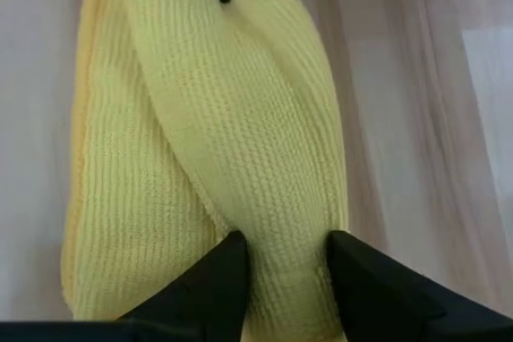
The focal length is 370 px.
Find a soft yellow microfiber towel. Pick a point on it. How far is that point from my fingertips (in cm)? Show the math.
Where the fingertips would meet: pixel (285, 249), depth ≈ 11.0 cm
Soft yellow microfiber towel: pixel (208, 147), depth ≈ 9.9 cm
Forward = object depth − fingertip depth = 9.9 − 11.0 = -1.1 cm
Right of the fingertips ≈ -2.1 cm
Down from the fingertips ≈ -2.9 cm
Distance = √(forward² + right² + down²) = √((-1.1)² + (-2.1)² + (-2.9)²) = 3.7 cm
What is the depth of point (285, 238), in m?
0.097
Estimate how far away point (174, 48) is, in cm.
10.0
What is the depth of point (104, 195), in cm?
10.1
